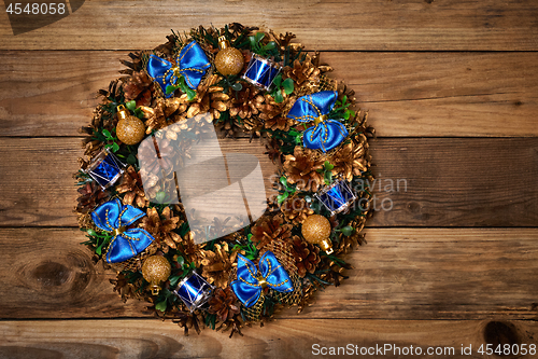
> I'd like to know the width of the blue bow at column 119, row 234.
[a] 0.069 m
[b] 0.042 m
[a]
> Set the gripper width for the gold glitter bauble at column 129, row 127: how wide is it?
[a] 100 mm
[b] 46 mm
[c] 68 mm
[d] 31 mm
[d]
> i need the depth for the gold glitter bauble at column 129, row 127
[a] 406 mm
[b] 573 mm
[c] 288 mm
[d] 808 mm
[a]
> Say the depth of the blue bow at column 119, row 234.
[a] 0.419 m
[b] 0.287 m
[a]
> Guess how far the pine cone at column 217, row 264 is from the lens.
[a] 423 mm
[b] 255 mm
[a]
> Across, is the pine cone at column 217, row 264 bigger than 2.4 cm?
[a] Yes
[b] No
[a]
